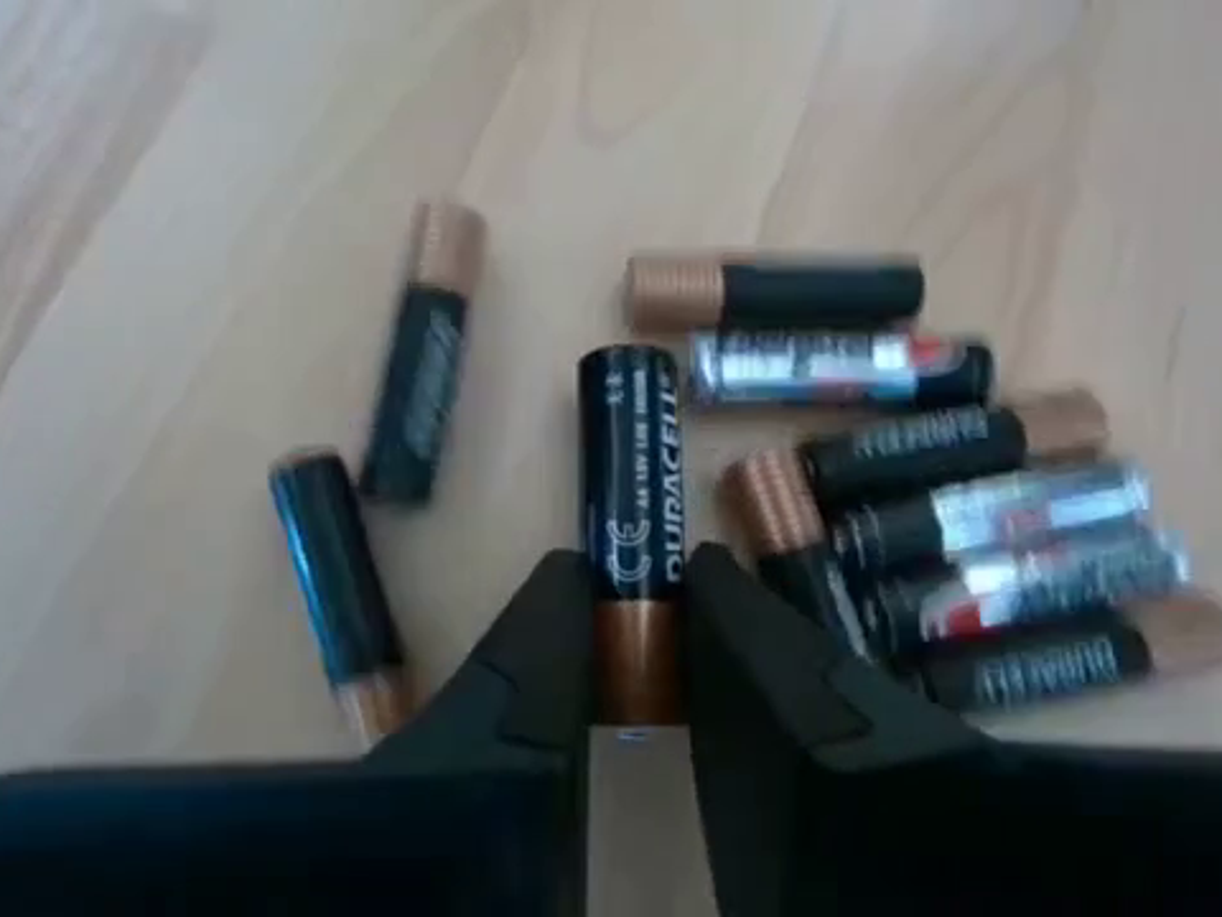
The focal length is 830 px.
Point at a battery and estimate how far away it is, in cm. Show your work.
Pixel: (752, 368)
Opposite edges: (690, 367), (991, 370)
Size in pixels = sqrt((991 - 690)^2 + (370 - 367)^2) = 301 px
Real size: about 4.2 cm
Depth = focal length * real size / size in pixels = 830 * 4.2 / 301 = 11.6 cm
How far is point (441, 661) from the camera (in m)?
0.112
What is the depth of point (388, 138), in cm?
13.3
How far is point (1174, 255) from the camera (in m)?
0.133
